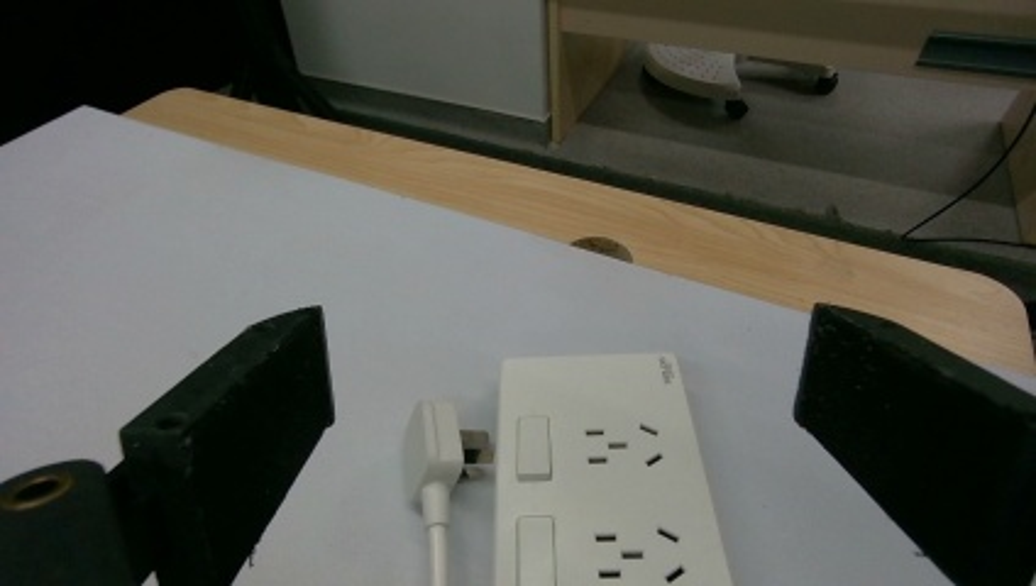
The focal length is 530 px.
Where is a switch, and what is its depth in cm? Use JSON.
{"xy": [533, 426], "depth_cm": 23.2}
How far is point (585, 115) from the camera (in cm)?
174.9
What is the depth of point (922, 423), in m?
0.073
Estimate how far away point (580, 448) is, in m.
0.225
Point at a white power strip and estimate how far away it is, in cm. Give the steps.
Position in the image: (607, 516)
Edge pixels: (497, 470), (702, 470)
Size in the image = 702 - 497 = 205 px
True size ≈ 8.4 cm
Distance = focal length · true size / size in the image = 530 · 8.4 / 205 = 21.7 cm
